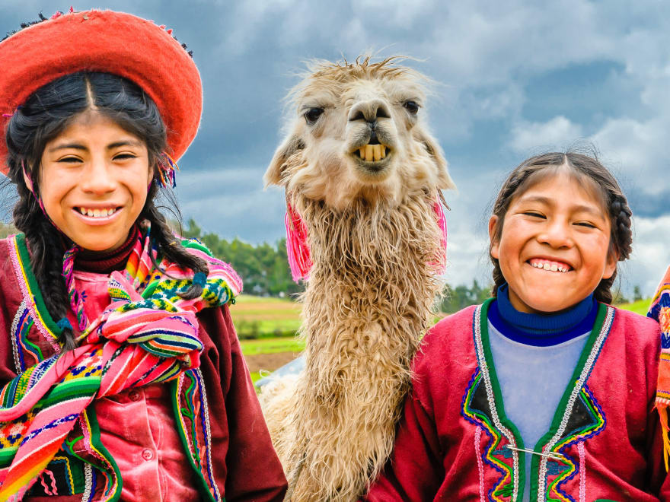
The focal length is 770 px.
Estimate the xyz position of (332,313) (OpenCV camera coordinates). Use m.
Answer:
(-0.01, 0.23, 2.81)

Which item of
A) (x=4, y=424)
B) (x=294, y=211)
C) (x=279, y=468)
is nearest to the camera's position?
(x=4, y=424)

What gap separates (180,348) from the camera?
2.26 meters

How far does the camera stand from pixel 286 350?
1633cm

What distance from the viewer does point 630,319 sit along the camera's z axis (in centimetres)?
251

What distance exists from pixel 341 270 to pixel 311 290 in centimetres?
16

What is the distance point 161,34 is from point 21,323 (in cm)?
97

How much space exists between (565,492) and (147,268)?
144 cm

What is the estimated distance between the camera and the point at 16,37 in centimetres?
238

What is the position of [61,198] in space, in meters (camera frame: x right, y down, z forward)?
(-0.78, -0.15, 2.30)

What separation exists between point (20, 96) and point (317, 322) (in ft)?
4.00

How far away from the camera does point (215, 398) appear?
2537 mm

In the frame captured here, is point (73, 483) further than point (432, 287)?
No

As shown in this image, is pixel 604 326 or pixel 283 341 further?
pixel 283 341

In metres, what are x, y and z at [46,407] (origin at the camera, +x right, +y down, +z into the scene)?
(-0.78, 0.42, 2.18)

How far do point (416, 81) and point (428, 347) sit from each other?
1.17 metres

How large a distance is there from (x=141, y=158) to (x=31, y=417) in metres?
0.80

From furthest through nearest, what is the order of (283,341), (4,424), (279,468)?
(283,341), (279,468), (4,424)

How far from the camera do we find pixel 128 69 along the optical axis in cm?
244

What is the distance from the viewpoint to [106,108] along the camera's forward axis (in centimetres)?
233

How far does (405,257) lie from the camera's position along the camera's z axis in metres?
2.87

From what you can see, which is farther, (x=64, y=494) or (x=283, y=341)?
(x=283, y=341)

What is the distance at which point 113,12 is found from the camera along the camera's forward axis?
7.92 feet
